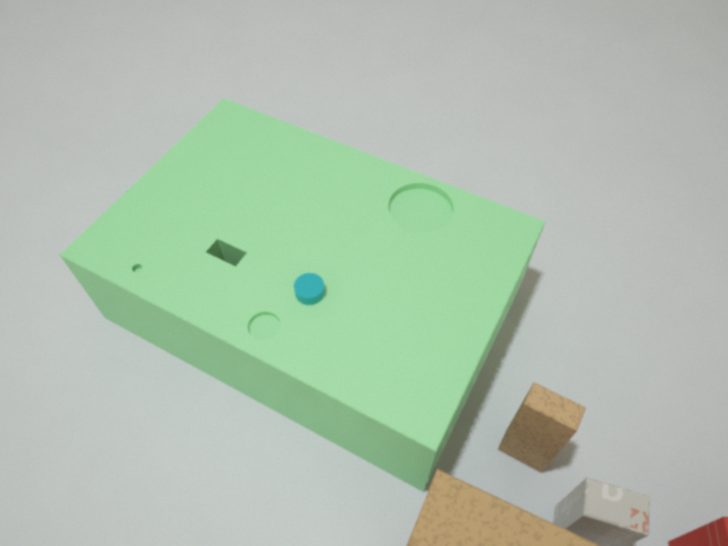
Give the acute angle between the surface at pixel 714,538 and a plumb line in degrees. 0
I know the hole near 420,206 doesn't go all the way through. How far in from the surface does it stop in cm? 0.5
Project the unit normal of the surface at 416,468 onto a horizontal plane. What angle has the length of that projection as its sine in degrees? 90
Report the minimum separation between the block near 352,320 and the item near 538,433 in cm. 2.6
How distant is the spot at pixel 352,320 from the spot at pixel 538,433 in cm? 10.4
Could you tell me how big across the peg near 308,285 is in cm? 1.5
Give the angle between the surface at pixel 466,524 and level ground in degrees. 0
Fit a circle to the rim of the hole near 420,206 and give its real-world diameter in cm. 3.7
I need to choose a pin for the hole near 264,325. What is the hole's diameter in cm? 1.6
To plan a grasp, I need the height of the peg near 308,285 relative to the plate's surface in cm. 0.7
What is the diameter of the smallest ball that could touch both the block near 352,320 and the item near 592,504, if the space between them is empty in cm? 6.2
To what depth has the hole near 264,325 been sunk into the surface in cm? 0.3
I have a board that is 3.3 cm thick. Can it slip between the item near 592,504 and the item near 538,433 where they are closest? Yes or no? No.
